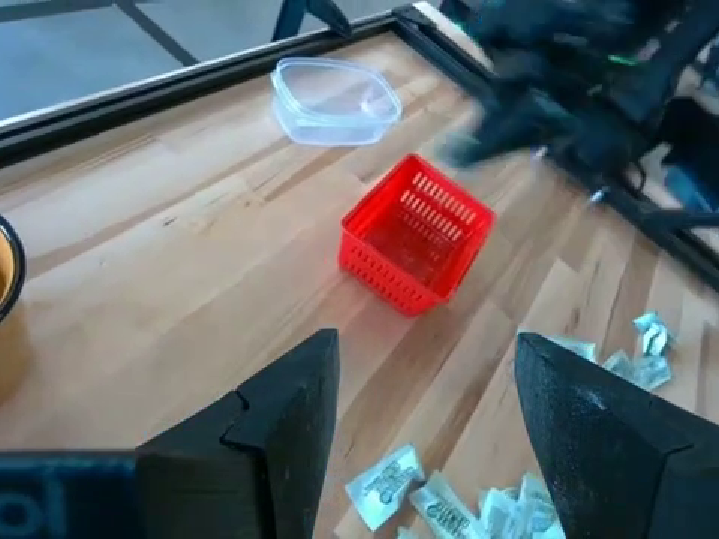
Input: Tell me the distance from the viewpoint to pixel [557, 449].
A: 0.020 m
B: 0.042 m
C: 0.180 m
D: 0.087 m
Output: D
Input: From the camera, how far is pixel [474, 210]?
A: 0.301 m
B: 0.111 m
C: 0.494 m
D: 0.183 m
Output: C
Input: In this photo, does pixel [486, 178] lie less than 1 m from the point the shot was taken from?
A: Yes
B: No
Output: A
